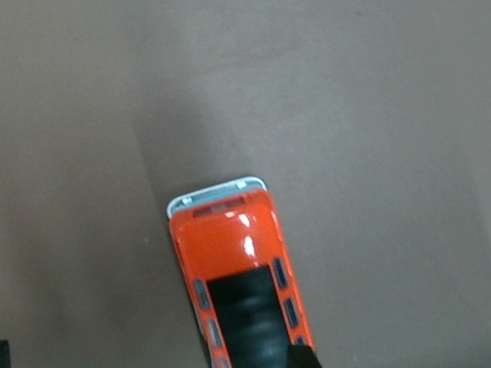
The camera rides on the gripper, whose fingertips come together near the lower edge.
left/right distance from the fingertips to the bus at (x=241, y=306)
4 centimeters right, more or less.
How far must the end effector move forward until its tips are level with the bus at (x=241, y=306)?
7 centimeters forward.
